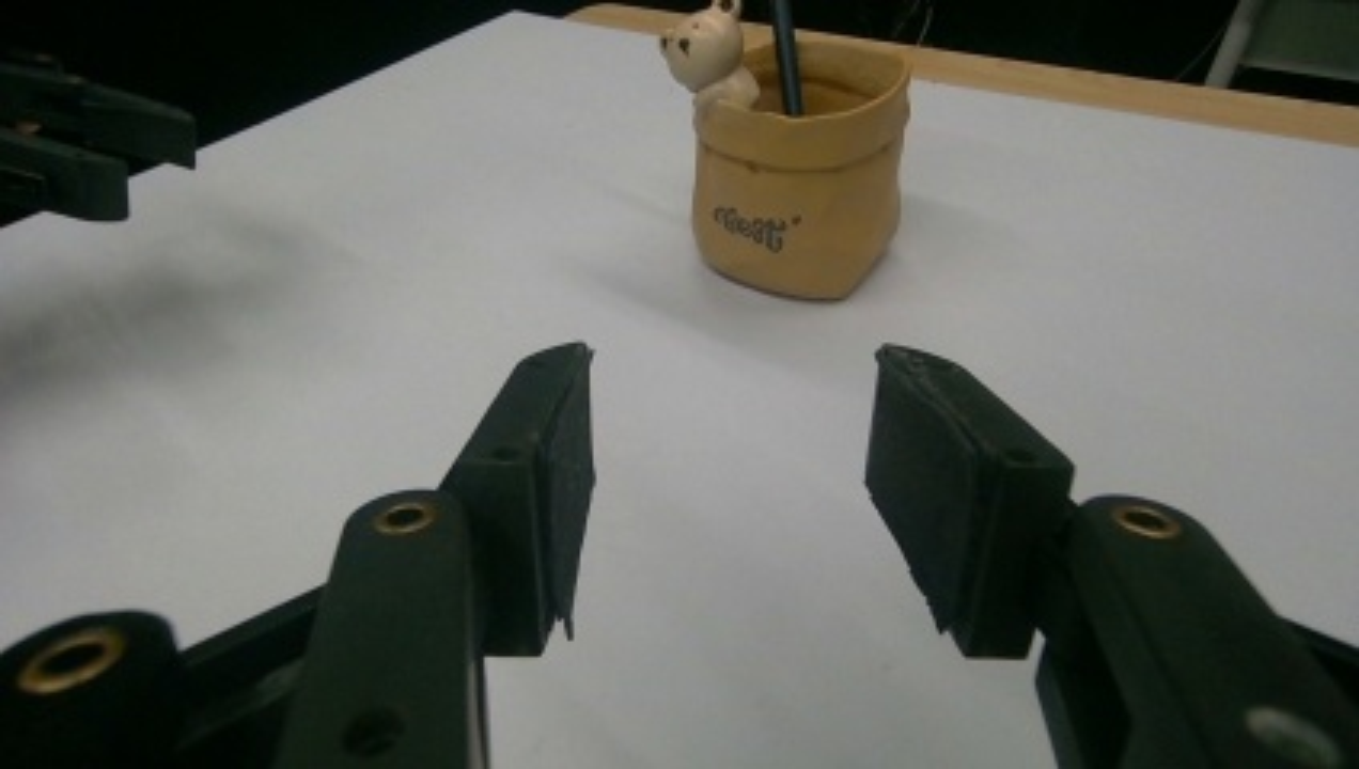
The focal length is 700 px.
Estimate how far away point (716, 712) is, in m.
0.174
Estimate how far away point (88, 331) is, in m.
0.333
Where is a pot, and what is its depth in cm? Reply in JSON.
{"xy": [799, 165], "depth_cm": 23.6}
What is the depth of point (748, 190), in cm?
25.3
